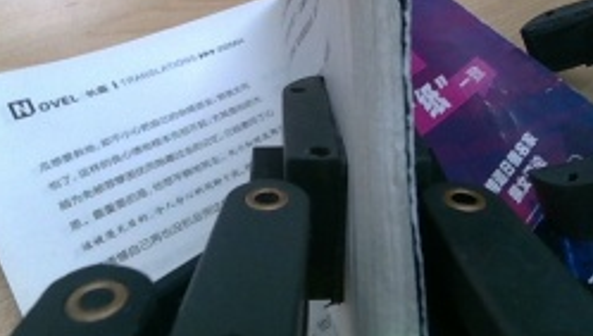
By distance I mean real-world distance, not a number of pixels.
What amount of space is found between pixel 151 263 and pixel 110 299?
0.076 meters

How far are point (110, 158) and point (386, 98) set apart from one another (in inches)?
4.25

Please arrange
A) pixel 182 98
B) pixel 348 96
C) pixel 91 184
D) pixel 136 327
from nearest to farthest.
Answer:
pixel 136 327 < pixel 348 96 < pixel 91 184 < pixel 182 98

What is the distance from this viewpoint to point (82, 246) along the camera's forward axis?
5.39 inches

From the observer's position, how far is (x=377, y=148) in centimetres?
7.0

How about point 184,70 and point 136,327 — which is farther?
point 184,70

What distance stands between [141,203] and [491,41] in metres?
0.140

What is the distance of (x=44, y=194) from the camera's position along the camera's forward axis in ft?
0.470

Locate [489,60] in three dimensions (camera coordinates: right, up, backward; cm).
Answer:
(7.1, 4.0, -18.8)

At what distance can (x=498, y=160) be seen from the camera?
6.34 inches

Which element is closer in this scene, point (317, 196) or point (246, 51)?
point (317, 196)

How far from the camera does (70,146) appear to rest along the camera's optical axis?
0.153 meters

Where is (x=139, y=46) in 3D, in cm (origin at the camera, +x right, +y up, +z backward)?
(-5.5, 4.3, -18.0)

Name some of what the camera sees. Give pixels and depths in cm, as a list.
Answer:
- printed white page (120,139): 15.8 cm

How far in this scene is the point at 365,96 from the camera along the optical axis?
71 millimetres

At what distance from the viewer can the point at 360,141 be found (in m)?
0.074

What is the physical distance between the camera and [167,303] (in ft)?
0.222

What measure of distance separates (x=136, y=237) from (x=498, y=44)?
0.483 ft
